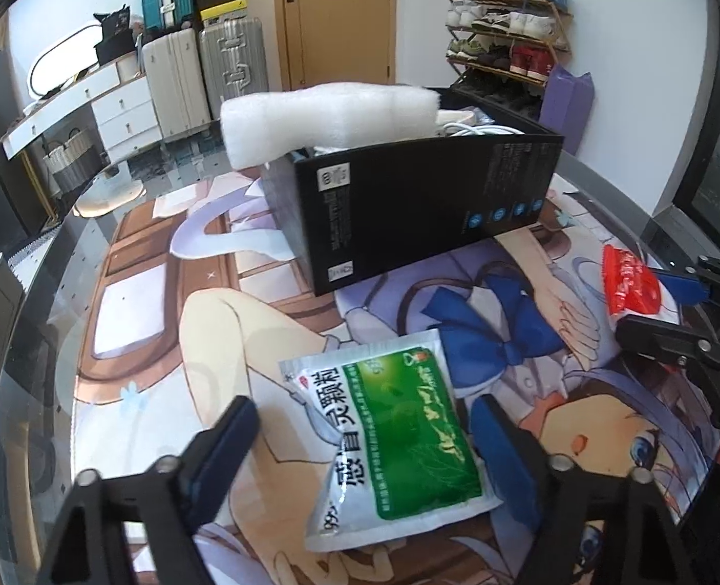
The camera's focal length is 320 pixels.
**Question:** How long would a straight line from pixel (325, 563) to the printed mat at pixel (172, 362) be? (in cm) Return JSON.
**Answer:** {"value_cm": 11.6}

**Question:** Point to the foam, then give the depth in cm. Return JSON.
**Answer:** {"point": [326, 117], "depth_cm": 10.7}

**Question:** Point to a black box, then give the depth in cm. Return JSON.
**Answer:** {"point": [418, 204], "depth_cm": 14.8}

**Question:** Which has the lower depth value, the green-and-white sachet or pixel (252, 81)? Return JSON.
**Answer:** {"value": "green-and-white sachet"}

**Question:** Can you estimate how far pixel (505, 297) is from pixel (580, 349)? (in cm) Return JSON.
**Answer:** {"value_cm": 5.3}

